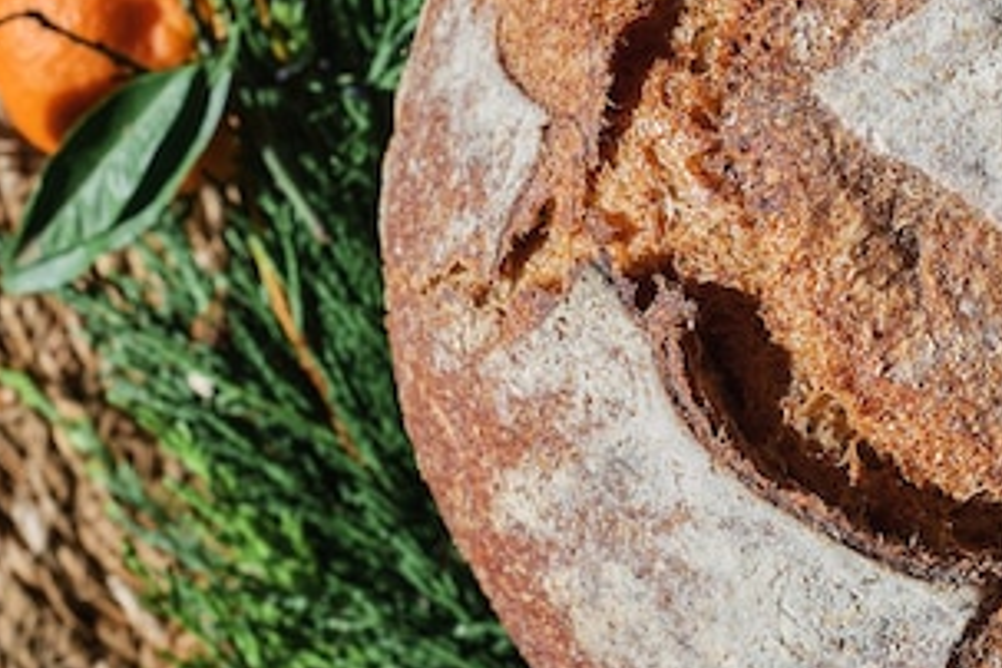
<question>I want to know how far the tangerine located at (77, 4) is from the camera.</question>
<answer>68.1 cm.</answer>
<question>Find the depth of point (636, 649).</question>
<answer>54.3 cm.</answer>
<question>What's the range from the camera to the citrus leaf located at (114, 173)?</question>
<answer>65.2 cm.</answer>
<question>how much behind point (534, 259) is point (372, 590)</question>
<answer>14.6 cm.</answer>
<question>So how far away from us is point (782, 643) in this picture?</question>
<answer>52.9 cm.</answer>
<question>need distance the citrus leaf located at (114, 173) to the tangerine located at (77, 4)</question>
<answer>4.5 cm.</answer>
